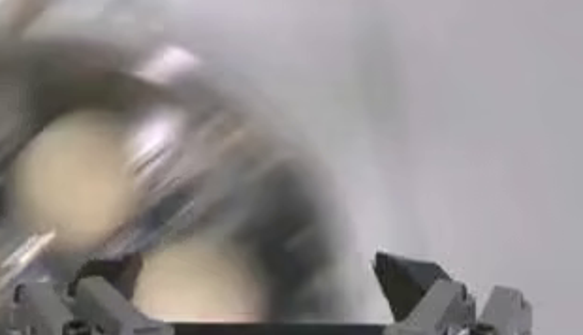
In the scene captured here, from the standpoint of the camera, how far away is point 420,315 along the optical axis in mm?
171

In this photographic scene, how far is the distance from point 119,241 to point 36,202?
0.183 feet

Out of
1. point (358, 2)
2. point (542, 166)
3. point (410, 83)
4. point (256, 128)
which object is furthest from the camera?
point (358, 2)

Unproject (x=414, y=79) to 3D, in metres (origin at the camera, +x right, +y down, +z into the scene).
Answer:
(0.124, -0.090, 0.640)

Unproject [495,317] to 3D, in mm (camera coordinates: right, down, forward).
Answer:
(52, 38, 166)

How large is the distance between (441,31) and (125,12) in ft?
1.07

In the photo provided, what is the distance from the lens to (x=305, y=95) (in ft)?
2.21

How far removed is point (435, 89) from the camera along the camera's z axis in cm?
60.5

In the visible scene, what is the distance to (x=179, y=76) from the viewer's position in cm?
37.1

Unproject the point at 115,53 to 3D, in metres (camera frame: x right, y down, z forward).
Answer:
(-0.109, -0.070, 0.367)

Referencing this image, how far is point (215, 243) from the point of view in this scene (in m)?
0.37

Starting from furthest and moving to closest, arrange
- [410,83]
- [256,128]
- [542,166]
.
[410,83] > [542,166] > [256,128]

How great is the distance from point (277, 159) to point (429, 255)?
28.2 centimetres

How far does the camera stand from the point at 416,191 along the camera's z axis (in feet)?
2.04

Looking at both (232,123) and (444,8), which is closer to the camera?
(232,123)

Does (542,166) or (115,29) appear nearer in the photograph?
(542,166)

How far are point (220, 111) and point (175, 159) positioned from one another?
0.154 feet

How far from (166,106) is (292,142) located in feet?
0.87

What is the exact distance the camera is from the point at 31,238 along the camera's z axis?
36.2 centimetres

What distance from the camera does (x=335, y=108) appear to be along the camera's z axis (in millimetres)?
676

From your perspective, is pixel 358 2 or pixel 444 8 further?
pixel 358 2

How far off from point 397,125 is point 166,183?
33.8 centimetres

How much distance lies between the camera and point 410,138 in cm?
64.0
